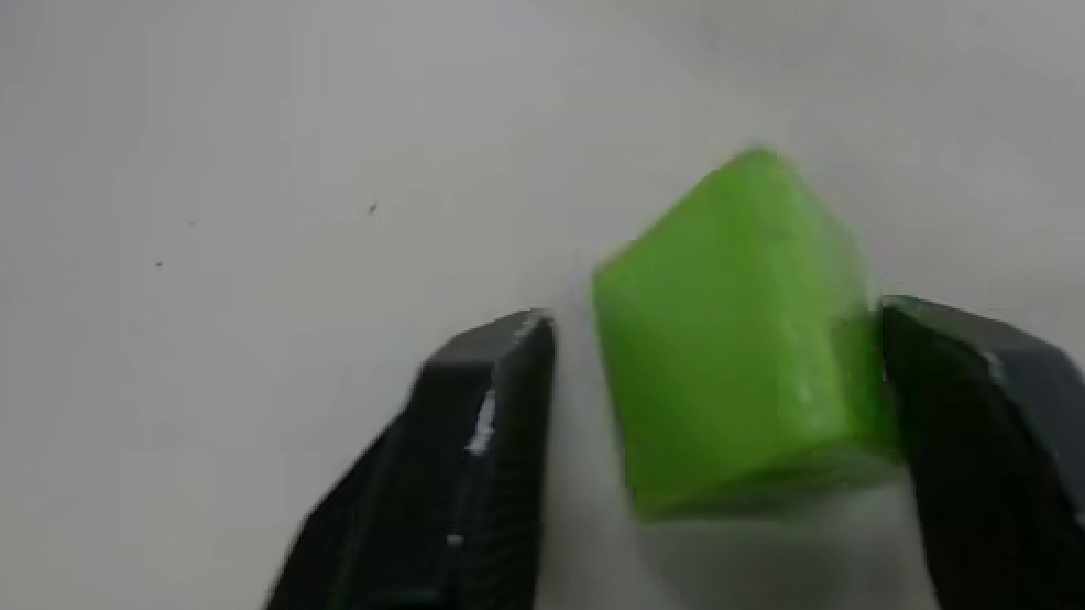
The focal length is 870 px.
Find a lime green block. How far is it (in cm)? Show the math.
Pixel: (736, 320)
Endpoints: (710, 174), (769, 503)
Span in the image = √((769 - 710)² + (503 - 174)²) = 334 px
Physical span ≈ 3.3 cm
Distance = focal length × physical span / span in the image = 870 × 3.3 / 334 = 8.6 cm
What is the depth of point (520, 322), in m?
0.09
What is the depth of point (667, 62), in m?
0.11
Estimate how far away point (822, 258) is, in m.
0.08
